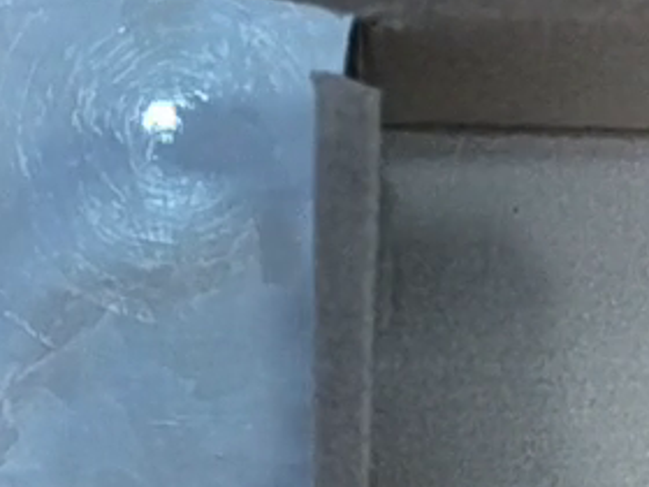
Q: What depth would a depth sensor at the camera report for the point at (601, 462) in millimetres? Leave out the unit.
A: 125
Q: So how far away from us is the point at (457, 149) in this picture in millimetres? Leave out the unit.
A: 126
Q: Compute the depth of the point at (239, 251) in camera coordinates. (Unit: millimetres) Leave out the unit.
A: 141
